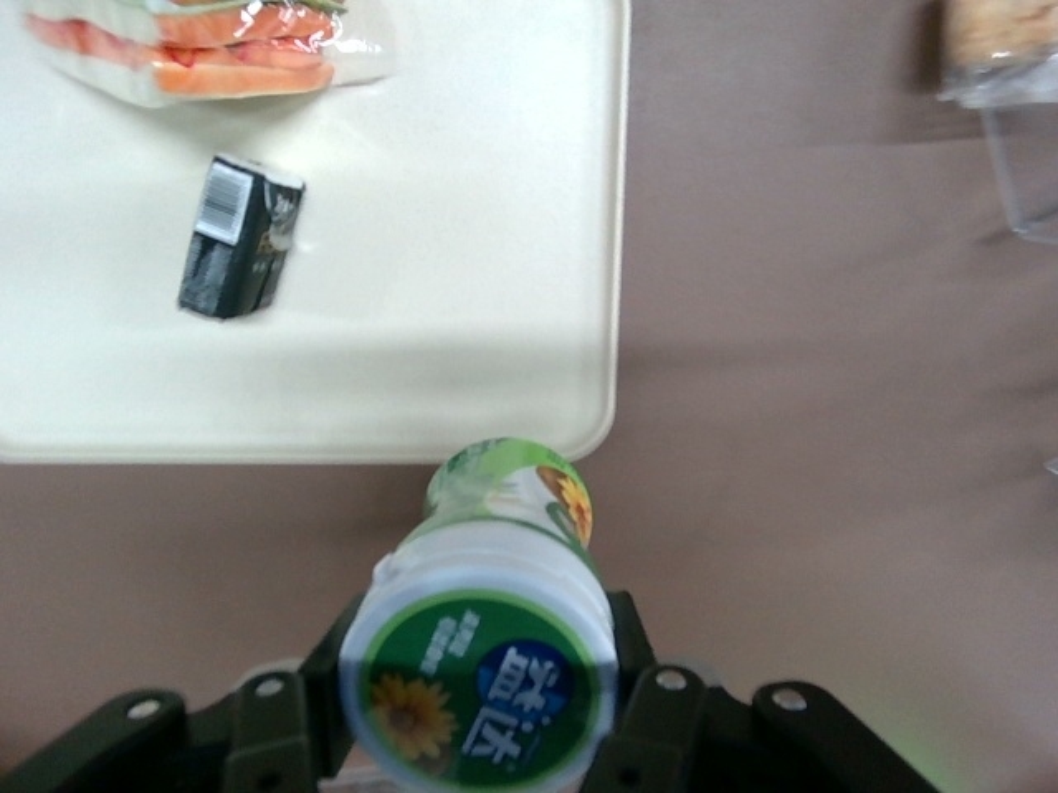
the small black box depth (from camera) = 0.29 m.
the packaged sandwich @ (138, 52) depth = 0.23 m.
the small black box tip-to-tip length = 0.07 m.
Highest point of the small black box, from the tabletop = 0.06 m.
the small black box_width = 0.05 m.
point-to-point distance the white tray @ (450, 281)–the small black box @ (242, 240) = 0.11 m.
